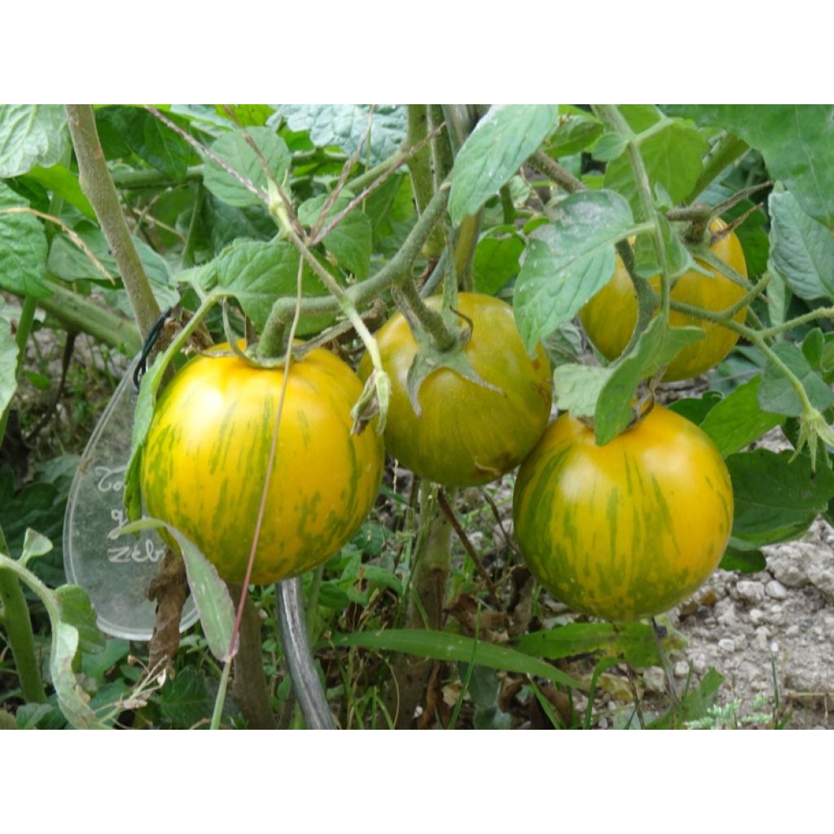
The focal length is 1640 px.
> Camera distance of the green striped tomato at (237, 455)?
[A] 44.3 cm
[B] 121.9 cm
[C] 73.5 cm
A
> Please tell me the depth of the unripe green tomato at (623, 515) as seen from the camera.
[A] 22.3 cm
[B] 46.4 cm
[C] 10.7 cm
B
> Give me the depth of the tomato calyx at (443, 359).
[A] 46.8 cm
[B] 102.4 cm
A
